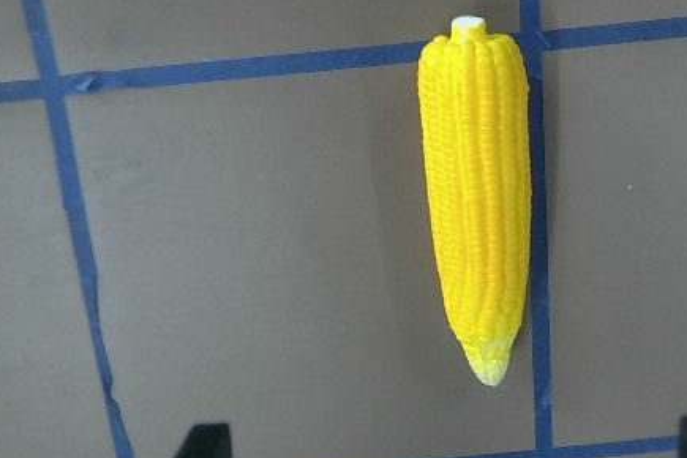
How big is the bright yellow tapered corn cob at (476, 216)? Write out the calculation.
Real size ≈ 18.4 cm
Endpoints: (471, 17), (481, 379)
Apparent size = sqrt((481 - 471)^2 + (379 - 17)^2) = 362 px
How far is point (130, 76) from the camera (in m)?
0.359
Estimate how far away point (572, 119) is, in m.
0.372
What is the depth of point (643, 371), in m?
0.413
